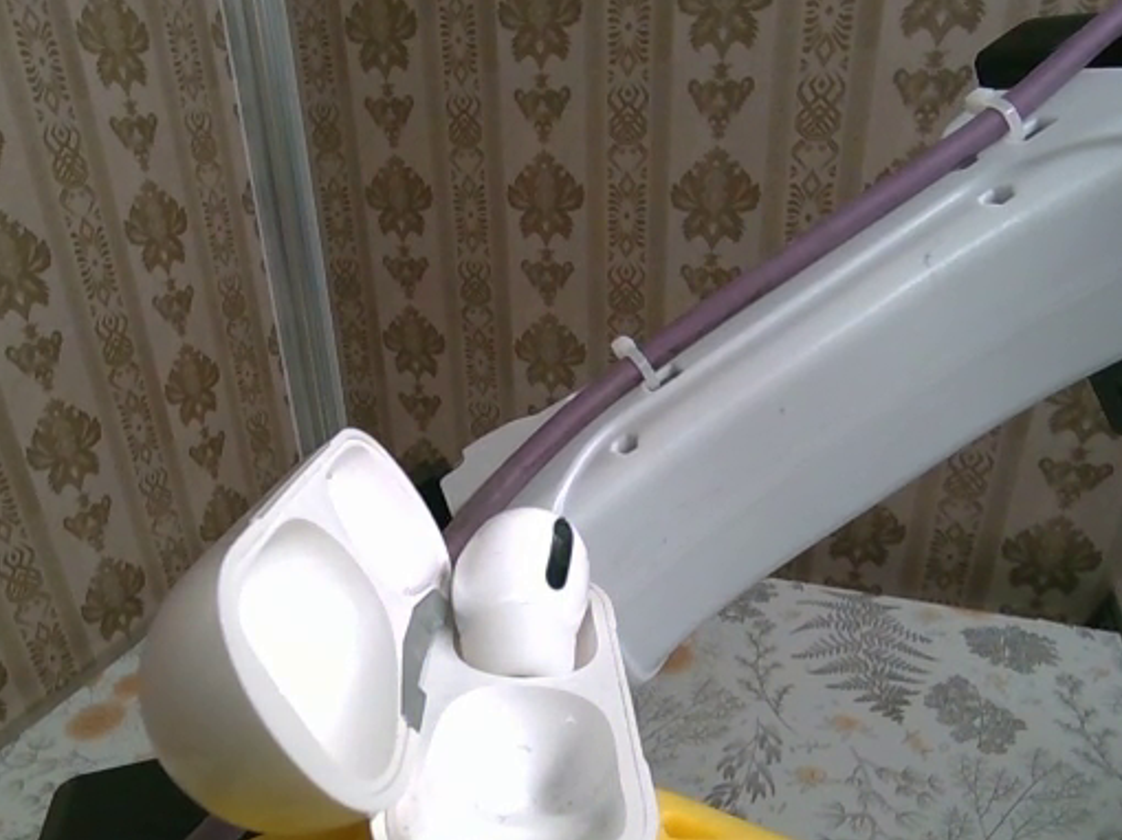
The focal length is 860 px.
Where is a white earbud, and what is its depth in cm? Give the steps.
Position in the image: (520, 583)
Endpoints: (452, 592), (588, 592)
Size in pixels = 588 − 452 = 136 px
Real size ≈ 1.4 cm
Distance from the camera = focal length × real size / size in pixels = 860 × 1.4 / 136 = 8.9 cm
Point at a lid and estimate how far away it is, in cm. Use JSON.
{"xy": [271, 695], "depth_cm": 5.3}
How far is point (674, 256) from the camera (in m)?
0.694
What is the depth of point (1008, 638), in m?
0.622
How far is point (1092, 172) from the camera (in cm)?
17.2
